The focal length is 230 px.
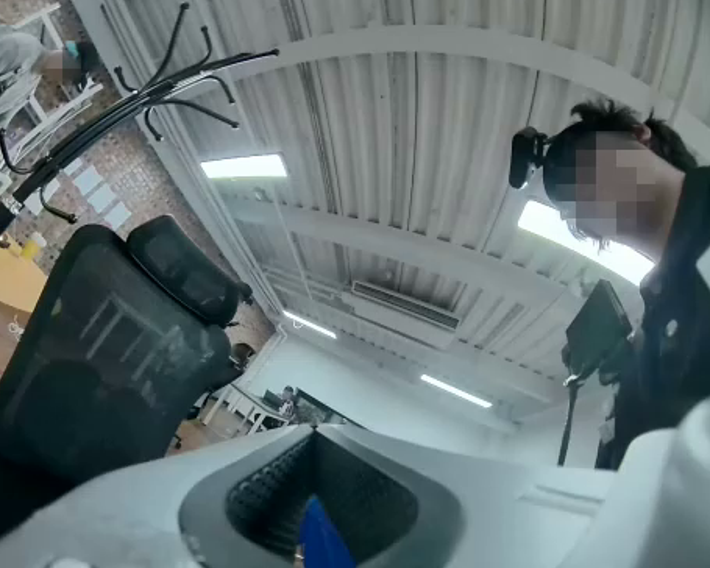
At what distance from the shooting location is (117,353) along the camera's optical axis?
12.92 inches

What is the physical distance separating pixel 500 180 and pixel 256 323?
3.99m

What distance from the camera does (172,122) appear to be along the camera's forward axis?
1806 millimetres

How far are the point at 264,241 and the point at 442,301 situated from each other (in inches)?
97.08

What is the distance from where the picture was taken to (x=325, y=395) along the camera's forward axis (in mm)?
3709

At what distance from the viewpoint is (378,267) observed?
2772 millimetres

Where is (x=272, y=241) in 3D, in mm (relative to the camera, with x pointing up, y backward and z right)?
(606, -3070, -1114)

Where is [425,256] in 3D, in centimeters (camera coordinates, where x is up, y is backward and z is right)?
(25.6, -221.5, 65.5)

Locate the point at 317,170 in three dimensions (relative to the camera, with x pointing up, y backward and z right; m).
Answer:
(1.098, -2.153, -0.329)

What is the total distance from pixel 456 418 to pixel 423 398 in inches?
25.90

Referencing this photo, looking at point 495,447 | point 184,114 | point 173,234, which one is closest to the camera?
point 173,234

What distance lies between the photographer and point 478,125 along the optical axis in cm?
136.5

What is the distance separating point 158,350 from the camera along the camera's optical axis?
1.359 ft

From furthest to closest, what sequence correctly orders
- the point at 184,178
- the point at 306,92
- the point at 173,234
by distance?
the point at 184,178 → the point at 306,92 → the point at 173,234

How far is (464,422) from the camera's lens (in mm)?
3478

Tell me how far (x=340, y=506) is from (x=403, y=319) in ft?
8.77

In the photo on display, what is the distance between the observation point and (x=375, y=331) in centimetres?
342.8

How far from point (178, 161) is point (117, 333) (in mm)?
2978

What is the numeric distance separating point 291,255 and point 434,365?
2.64 meters

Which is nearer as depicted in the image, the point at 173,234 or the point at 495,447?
the point at 173,234

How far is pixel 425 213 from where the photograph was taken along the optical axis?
2.04 metres

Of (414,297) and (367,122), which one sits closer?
(367,122)

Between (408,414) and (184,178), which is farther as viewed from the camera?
(408,414)
